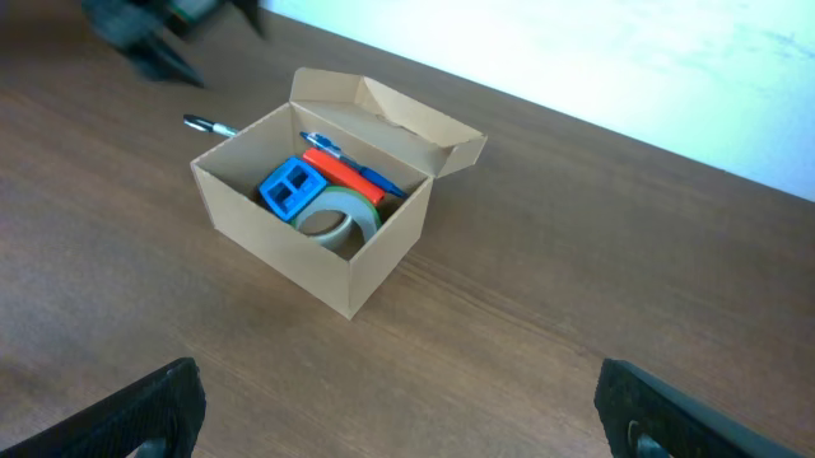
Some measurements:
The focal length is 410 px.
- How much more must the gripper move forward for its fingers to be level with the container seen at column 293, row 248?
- About 26.1 centimetres
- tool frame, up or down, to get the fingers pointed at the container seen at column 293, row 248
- Down
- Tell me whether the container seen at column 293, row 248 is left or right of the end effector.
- Left
